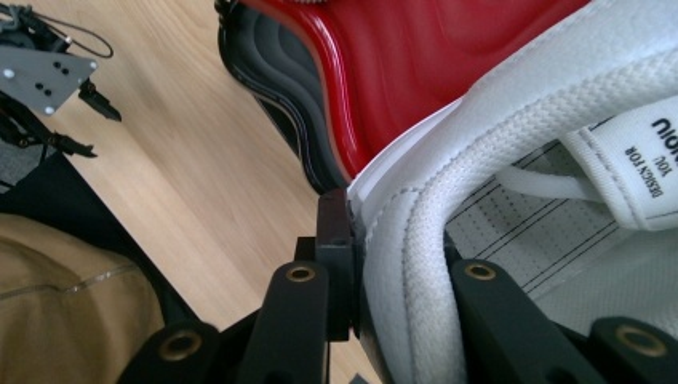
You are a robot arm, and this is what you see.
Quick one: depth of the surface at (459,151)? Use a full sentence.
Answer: The surface at (459,151) sits 3.0 in from the camera.
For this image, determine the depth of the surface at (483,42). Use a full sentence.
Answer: The distance between the camera and the surface at (483,42) comes out to 7.5 in.
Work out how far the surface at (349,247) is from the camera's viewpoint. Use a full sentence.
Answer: The camera is separated from the surface at (349,247) by 3.3 in.
